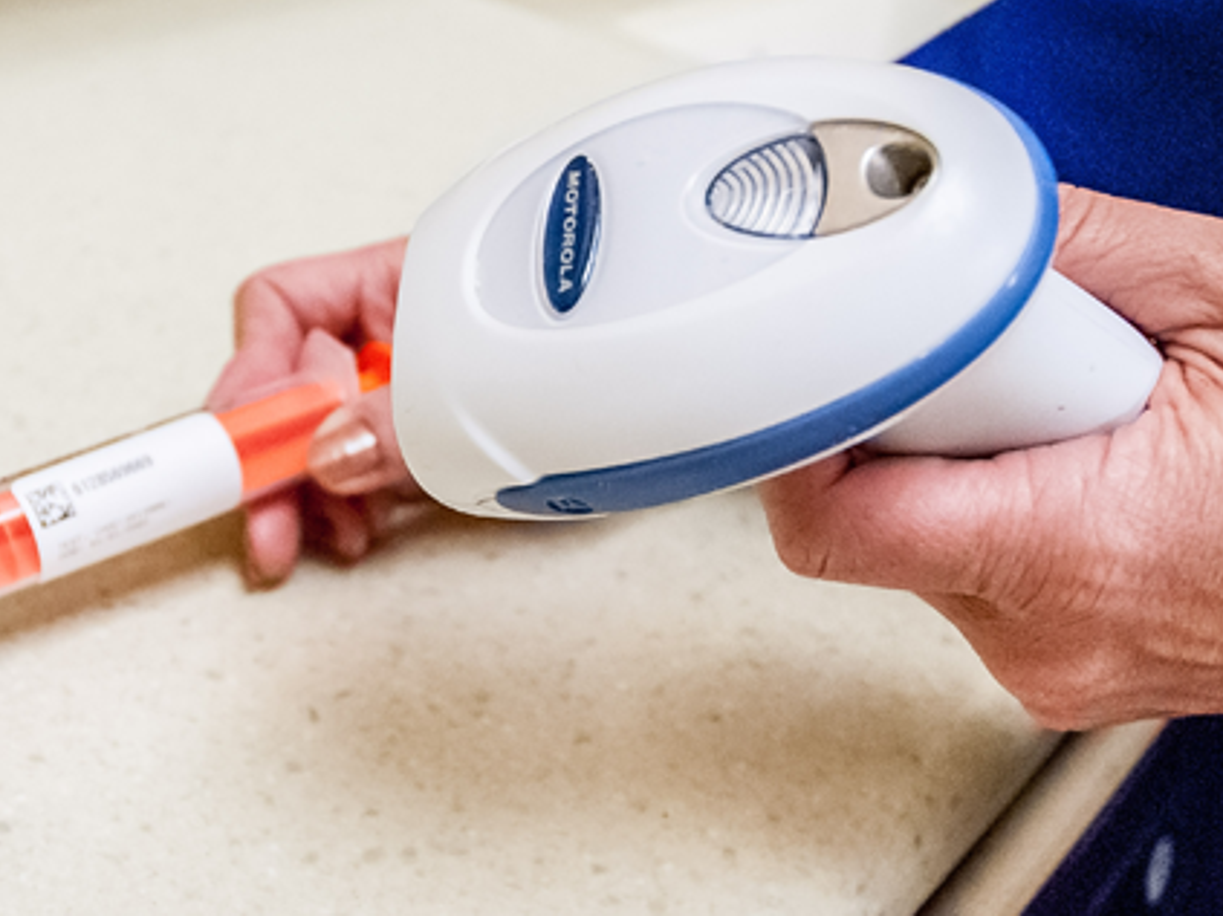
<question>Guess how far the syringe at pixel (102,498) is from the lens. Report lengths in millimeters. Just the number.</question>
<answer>283</answer>
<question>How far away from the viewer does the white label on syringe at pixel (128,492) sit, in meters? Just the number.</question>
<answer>0.285</answer>
